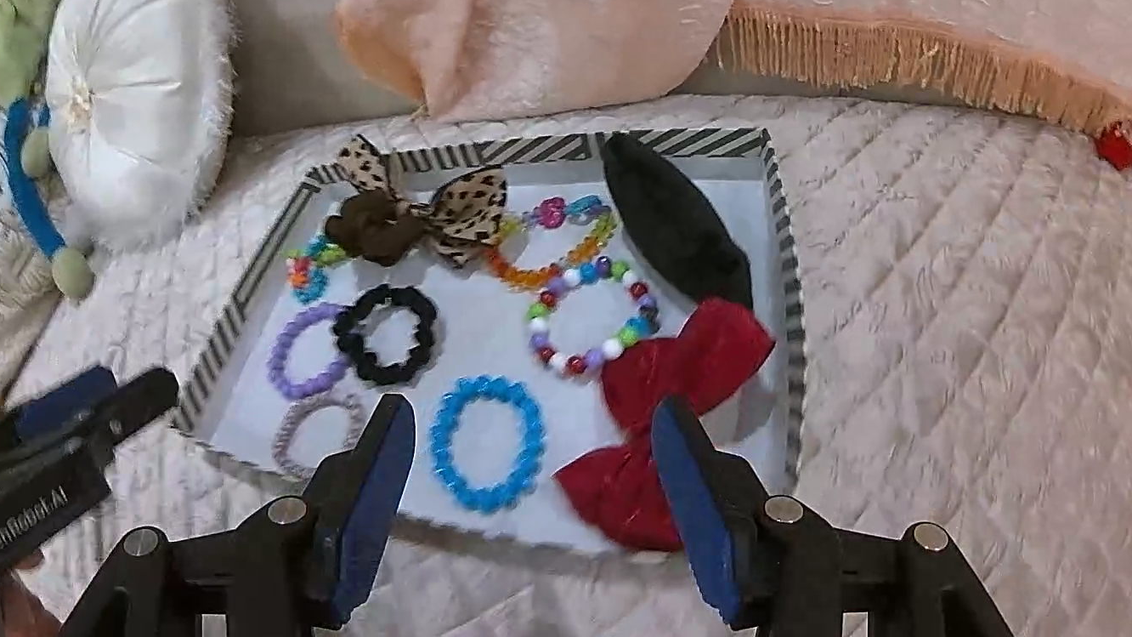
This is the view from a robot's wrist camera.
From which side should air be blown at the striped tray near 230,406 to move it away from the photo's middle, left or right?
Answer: right
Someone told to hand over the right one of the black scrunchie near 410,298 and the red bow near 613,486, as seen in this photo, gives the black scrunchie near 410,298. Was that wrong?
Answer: yes
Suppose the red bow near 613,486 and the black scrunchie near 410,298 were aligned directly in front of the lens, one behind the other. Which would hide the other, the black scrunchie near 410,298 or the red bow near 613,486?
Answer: the red bow
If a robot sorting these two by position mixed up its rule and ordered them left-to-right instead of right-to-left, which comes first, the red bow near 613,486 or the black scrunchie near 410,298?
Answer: the black scrunchie
